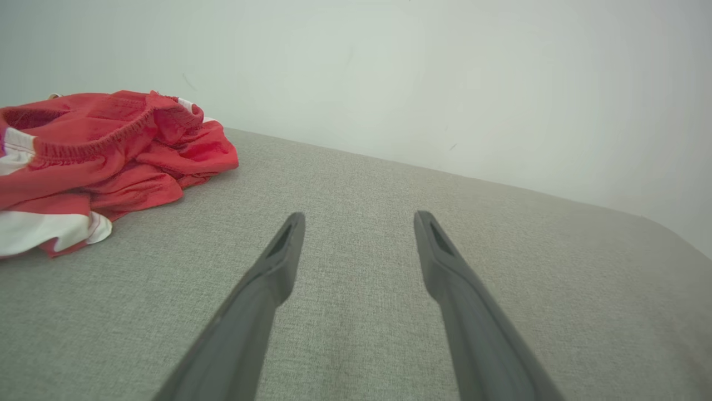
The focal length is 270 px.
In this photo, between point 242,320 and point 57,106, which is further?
point 57,106

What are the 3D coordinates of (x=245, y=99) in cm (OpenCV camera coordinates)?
(-25.1, -25.6, 60.1)

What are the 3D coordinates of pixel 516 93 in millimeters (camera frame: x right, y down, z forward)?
(344, -259, 573)

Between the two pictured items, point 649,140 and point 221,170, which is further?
point 649,140

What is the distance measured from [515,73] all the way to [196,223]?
2.109 feet

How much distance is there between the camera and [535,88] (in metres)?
0.565

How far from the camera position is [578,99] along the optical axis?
0.572 meters

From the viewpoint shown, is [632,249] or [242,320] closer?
[242,320]

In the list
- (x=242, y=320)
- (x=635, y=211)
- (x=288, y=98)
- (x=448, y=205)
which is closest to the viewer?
(x=242, y=320)

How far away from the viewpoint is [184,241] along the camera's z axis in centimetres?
23.5

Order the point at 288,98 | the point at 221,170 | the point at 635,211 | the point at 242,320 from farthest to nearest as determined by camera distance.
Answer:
the point at 635,211 > the point at 288,98 > the point at 221,170 > the point at 242,320

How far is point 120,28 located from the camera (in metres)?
0.527

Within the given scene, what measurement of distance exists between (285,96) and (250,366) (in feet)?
2.043

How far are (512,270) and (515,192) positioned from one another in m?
0.235

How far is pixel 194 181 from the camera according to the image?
0.295 meters

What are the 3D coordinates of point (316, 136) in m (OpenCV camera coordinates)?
(-0.096, -0.184, 0.641)

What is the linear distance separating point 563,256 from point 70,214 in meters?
0.496

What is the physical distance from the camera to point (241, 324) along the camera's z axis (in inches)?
2.48

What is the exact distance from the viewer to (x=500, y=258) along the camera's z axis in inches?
11.78

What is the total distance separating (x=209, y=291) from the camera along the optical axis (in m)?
0.205

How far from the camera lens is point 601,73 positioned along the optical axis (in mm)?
542

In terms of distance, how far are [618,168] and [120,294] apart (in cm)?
96.1

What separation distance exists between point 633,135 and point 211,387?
90.4 centimetres
